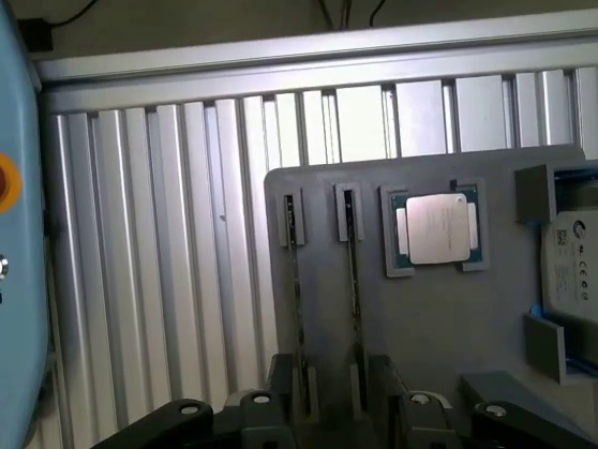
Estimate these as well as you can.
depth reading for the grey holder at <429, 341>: 27 cm
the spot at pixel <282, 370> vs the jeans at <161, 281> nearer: Not visible
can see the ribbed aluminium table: Yes
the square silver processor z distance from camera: 26 cm
